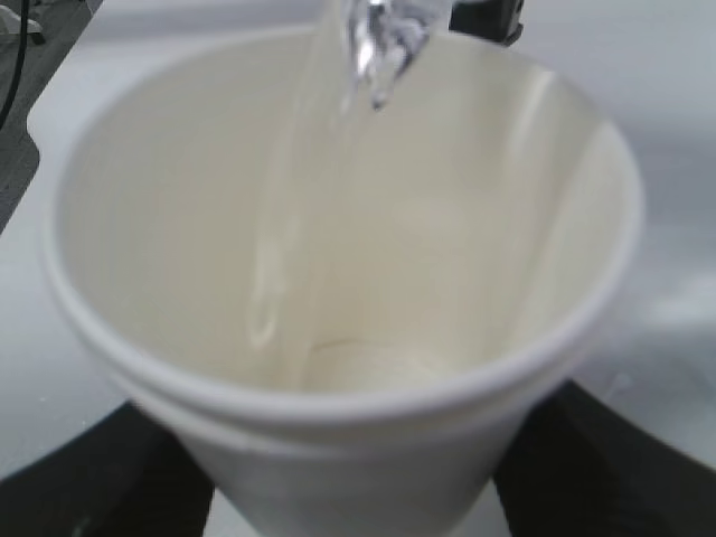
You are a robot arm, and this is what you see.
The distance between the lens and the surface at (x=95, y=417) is 0.177 metres.
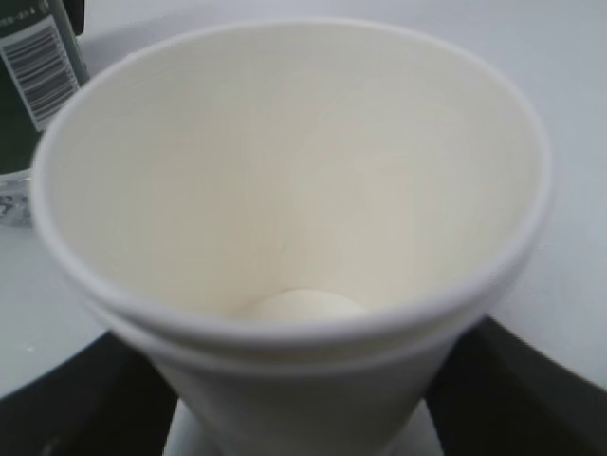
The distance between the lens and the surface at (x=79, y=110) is 0.075 metres.
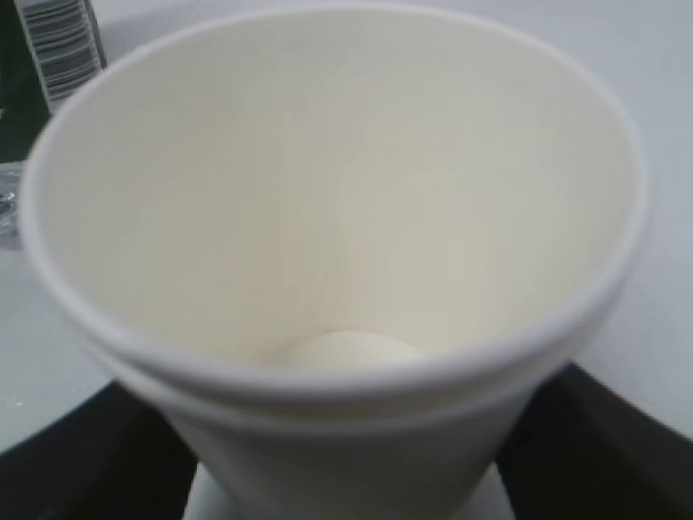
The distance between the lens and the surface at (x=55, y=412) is 0.146 metres.
